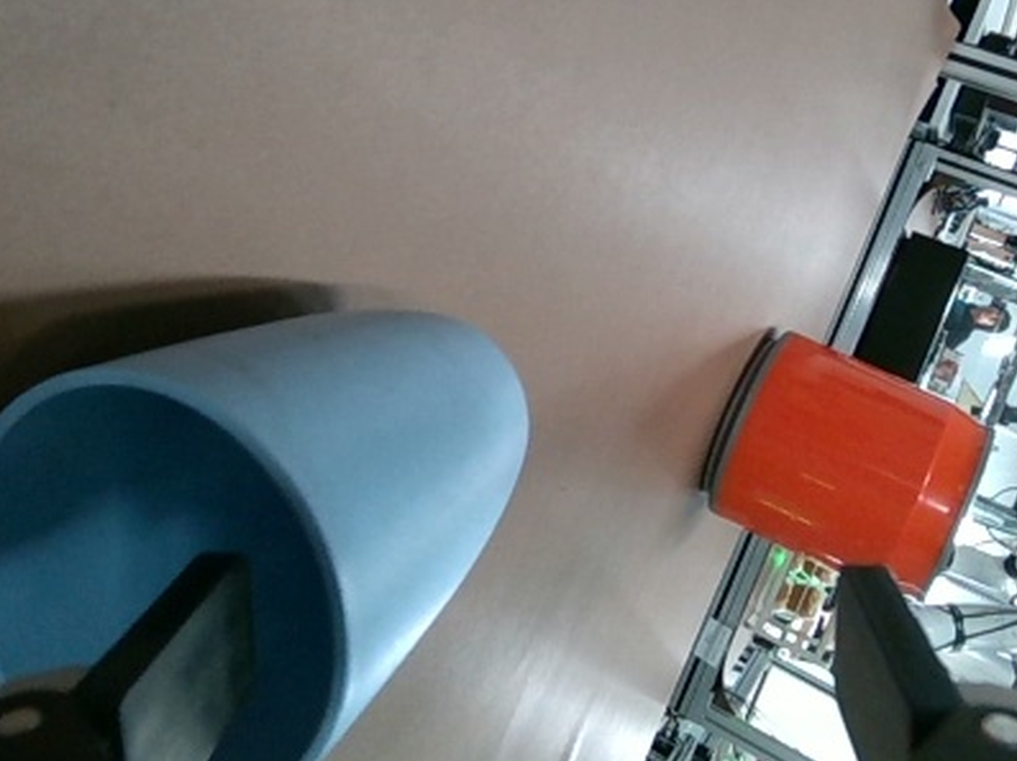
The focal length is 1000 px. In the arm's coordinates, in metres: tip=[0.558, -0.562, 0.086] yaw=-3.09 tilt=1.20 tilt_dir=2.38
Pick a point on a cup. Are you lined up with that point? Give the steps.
Cup: at (331, 449)
Going straight down, the gripper lands at: (404, 538)
Error right in the picture ≈ 0.002 m
Error up in the picture ≈ 0.019 m
Picture right, in the arm's axes = (cos(yaw), sin(yaw)) = (cos(-3.09), sin(-3.09)) = (-0.999, -0.052)
Picture up, in the arm's axes = (-sin(yaw), cos(yaw)) = (0.052, -0.999)
Move = error right * picture right + error up * picture up = 0.002 * (-0.999, -0.052) + 0.019 * (0.052, -0.999) = (-0.001, -0.019) m
New position = tip + move = (0.558, -0.562) + (-0.001, -0.019) = (0.557, -0.581) m
Length of the move = sqrt((-0.001)^2 + (-0.019)^2) = 0.019 m
Lined up (within 0.02 m)? 0.019 < 0.02, so yes
